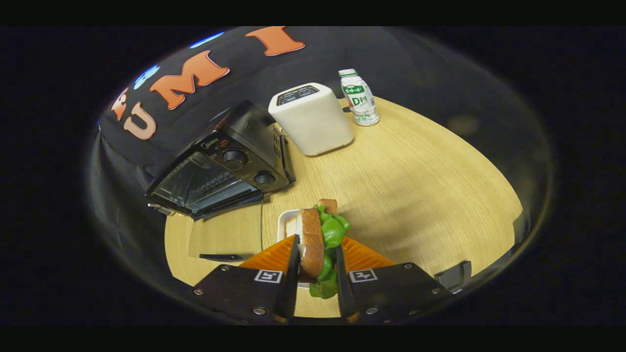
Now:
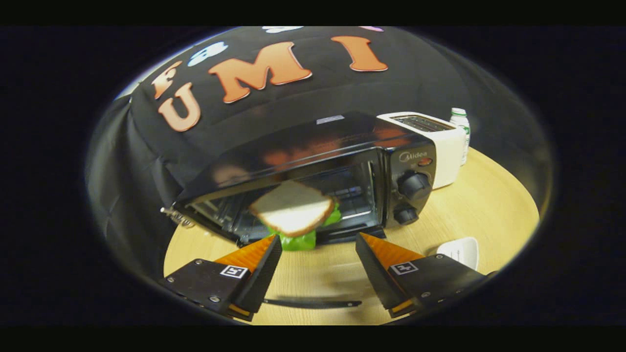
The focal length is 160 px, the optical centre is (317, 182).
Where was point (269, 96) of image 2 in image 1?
[201, 96]
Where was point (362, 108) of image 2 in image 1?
[281, 83]
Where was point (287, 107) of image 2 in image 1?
[218, 100]
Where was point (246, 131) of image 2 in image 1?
[195, 126]
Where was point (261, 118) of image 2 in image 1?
[202, 113]
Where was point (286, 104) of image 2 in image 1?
[216, 97]
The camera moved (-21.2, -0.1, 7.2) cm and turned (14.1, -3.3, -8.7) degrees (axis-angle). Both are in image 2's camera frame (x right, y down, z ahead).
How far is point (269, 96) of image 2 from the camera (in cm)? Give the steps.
Match in image 1: (201, 96)
Lens distortion: too large to triangulate
Depth by eye: about 46.6 cm
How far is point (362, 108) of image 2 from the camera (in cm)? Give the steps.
Match in image 1: (281, 83)
Lens distortion: too large to triangulate
Depth by eye: about 51.3 cm
